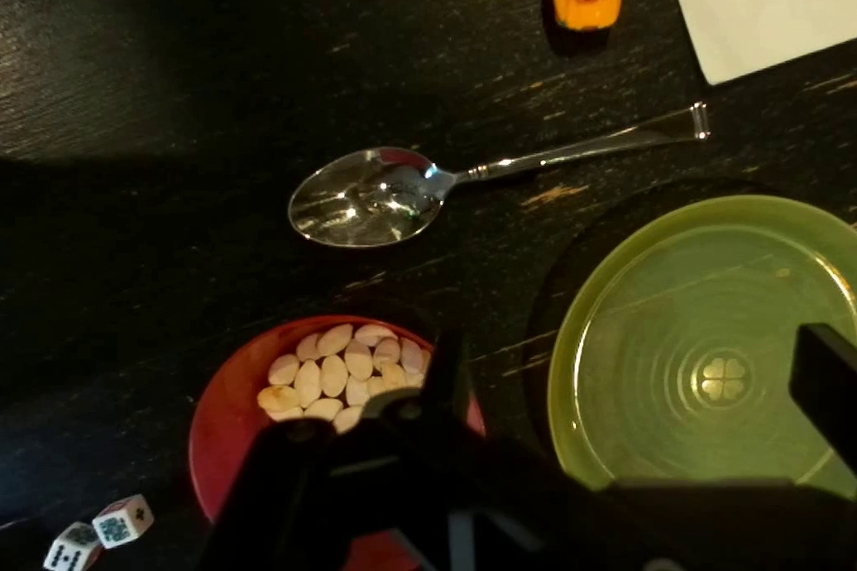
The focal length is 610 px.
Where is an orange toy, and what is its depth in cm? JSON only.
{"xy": [586, 3], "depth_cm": 25.6}
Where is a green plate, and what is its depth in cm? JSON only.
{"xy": [569, 373], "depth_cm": 29.7}
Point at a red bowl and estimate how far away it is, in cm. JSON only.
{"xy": [224, 439], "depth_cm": 26.2}
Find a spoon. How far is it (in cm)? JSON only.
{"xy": [366, 198], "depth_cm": 25.8}
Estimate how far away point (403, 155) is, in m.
0.264
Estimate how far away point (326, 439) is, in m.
0.106
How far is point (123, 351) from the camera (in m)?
0.279
